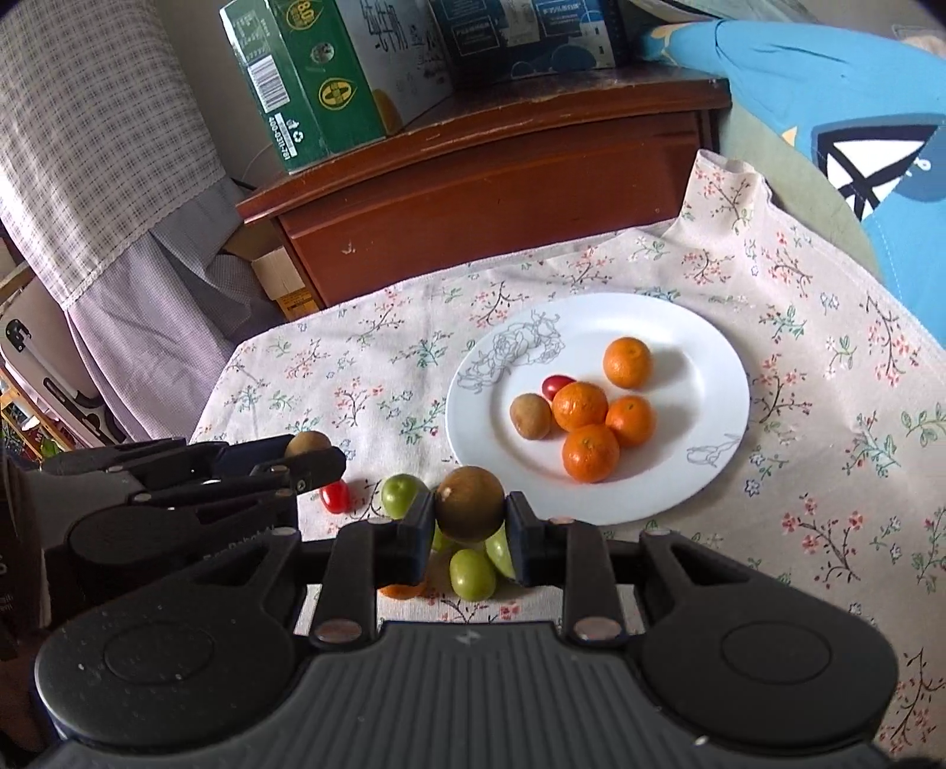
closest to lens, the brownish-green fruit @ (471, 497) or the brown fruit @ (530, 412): brownish-green fruit
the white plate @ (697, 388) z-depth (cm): 26.4
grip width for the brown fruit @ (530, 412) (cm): 2.6
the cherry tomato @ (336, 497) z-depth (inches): 11.2
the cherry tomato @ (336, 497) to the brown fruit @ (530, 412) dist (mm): 142
